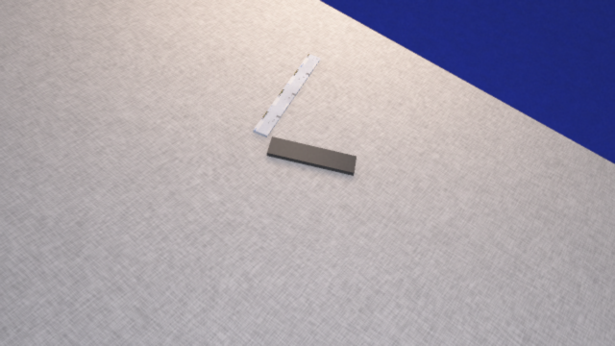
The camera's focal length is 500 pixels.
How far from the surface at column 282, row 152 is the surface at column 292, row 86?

144 millimetres.

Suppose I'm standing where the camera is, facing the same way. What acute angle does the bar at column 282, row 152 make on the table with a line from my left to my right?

10°.

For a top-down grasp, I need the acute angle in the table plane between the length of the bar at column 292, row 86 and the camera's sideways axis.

68°.

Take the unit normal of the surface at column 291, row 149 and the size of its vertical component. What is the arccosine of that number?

0°.

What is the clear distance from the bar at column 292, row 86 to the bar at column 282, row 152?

7 millimetres.

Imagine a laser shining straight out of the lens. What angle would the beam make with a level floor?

49°.

